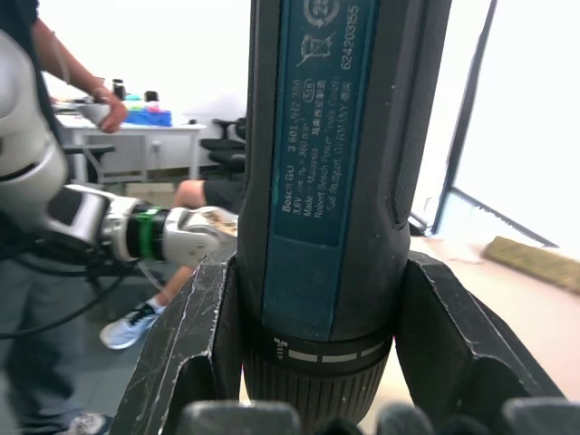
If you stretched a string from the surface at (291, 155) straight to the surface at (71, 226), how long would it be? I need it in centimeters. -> Roughly 33.3 cm.
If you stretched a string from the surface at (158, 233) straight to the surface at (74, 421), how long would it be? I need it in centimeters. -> Roughly 92.7 cm.
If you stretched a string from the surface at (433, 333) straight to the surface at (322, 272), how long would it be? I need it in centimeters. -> Roughly 2.4 cm.
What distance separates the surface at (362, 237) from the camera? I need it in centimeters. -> Depth: 6.6 cm.
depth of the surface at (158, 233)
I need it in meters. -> The camera is 0.353 m from the surface at (158, 233).
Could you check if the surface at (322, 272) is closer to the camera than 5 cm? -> Nope
